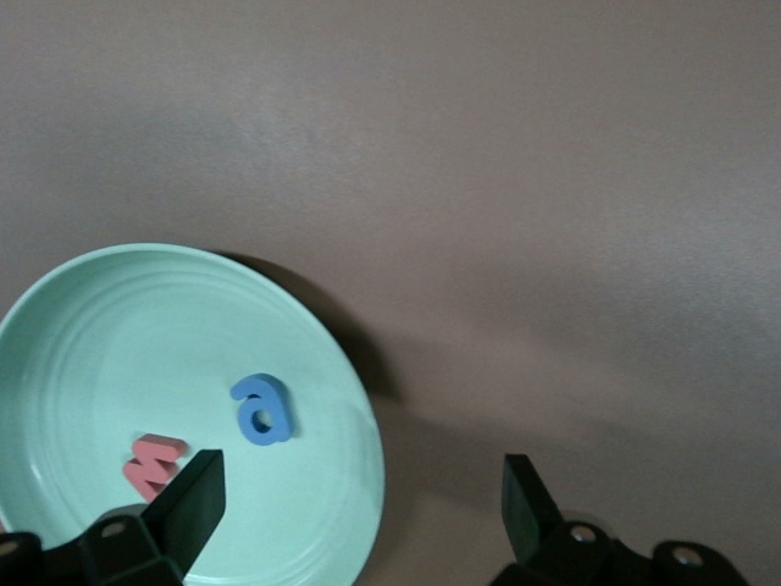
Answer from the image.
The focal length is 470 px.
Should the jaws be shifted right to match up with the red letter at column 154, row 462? no
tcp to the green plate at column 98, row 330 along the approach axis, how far 7.3 cm
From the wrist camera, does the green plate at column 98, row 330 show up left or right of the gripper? left
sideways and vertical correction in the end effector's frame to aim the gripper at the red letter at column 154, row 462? 10.9 cm to the left, 2.6 cm down
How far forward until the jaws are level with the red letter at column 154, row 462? 6.8 cm
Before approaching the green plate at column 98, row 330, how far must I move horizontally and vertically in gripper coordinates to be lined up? 13.7 cm to the left, 4.0 cm up
